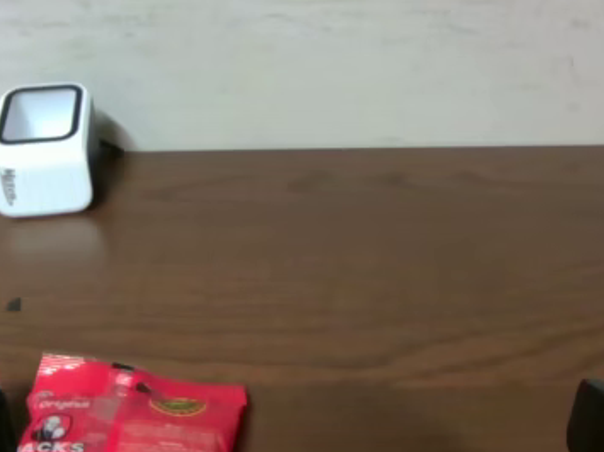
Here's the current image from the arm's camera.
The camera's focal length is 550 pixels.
Depth-wise, pixel (473, 403) or pixel (269, 77): which comes first?
1: pixel (269, 77) 2: pixel (473, 403)
2
How far does the camera sit from pixel (259, 427)?
1: 5.3 inches 2: 11.5 inches 3: 2.4 inches
2
Based on this photo, what's the distance between pixel (473, 403) and pixel (591, 418)?
1: 9.0 inches 2: 4.3 inches 3: 6.2 inches
1
How far is pixel (193, 379) from where the picture was taken?
1: 4.7 inches 2: 12.7 inches 3: 2.9 inches 4: 7.7 inches
2
depth of pixel (591, 418)
1: 3.6 inches 2: 5.2 inches
1
